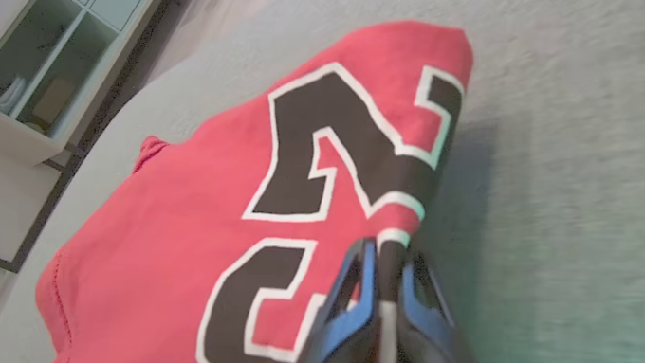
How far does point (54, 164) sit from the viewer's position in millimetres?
2084

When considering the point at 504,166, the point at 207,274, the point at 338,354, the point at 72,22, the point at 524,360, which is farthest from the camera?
the point at 72,22

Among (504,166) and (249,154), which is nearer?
(504,166)

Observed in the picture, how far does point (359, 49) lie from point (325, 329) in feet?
0.251

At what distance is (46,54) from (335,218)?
2.188 m

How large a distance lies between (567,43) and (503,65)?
0.75 inches

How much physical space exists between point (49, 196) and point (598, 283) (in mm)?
2366

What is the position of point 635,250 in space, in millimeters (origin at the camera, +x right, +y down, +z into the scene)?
(63, 14, 86)

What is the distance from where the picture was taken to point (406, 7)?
19.7 centimetres

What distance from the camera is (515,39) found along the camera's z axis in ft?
0.457

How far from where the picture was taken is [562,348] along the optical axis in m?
0.087

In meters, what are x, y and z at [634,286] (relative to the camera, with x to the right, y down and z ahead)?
(0.061, 0.020, 0.083)

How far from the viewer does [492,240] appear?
0.110 metres

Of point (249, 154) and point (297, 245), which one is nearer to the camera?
point (297, 245)

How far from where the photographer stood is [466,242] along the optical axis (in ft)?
0.378

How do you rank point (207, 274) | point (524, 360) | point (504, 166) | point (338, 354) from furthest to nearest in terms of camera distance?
point (207, 274)
point (504, 166)
point (524, 360)
point (338, 354)

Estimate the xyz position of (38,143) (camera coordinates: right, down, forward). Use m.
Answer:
(-1.057, -0.138, 1.893)

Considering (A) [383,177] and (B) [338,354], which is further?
(A) [383,177]

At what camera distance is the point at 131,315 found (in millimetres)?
168

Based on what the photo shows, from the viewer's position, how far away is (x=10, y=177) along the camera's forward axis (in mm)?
2033

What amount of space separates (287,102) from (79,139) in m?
2.058

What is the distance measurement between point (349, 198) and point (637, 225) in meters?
0.062

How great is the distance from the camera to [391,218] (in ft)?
0.300
